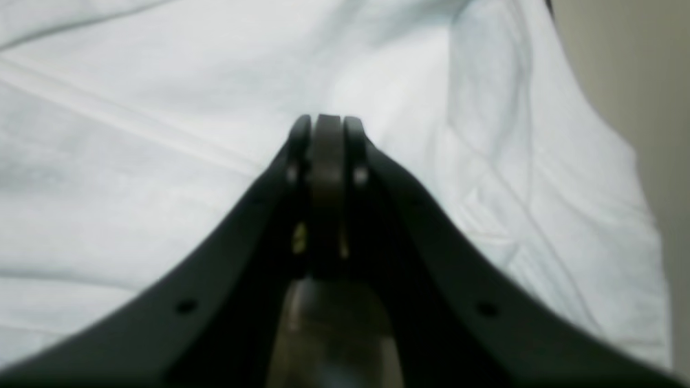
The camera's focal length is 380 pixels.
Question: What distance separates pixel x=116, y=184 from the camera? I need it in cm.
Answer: 13.0 centimetres

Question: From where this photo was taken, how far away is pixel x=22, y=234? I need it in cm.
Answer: 12.5 centimetres

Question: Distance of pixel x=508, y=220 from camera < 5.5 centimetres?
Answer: no

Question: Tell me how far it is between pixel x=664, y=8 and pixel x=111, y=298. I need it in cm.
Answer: 24.9 centimetres

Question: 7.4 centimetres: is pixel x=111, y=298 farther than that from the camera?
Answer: yes

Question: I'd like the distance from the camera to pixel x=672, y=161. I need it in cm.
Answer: 16.4 centimetres

